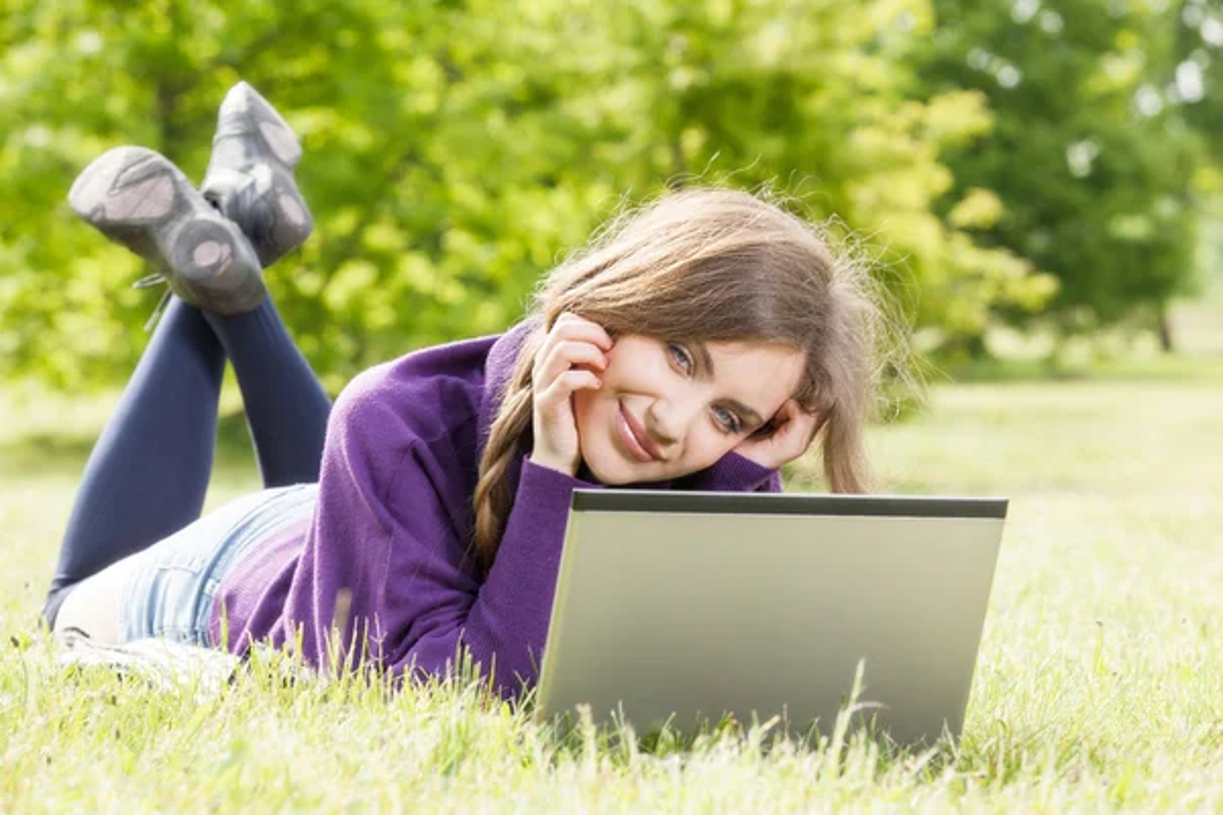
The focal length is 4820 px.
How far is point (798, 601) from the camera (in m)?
3.92
